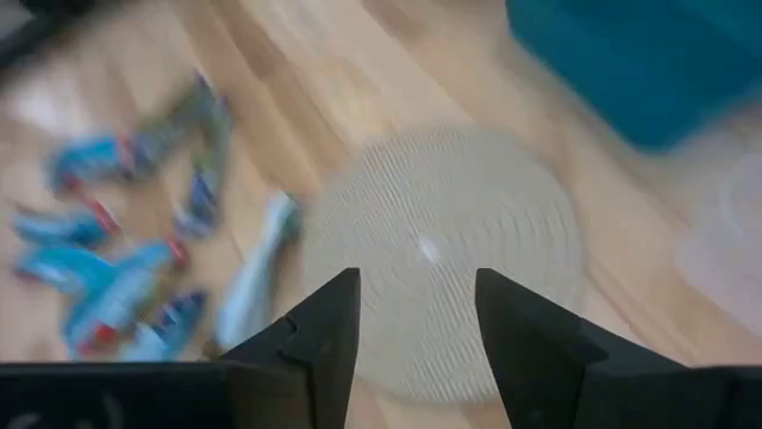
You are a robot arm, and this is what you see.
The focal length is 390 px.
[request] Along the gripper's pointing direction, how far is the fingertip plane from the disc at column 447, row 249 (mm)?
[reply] About 144 millimetres along the axis.
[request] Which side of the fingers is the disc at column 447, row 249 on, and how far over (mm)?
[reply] 33 millimetres right, approximately.
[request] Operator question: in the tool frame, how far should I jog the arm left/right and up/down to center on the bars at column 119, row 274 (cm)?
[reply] Go 22.2 centimetres left and 9.5 centimetres down.
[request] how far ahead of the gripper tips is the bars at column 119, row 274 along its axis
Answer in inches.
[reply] 6.9 inches forward.
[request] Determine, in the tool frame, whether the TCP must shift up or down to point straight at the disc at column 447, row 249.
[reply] Go down.
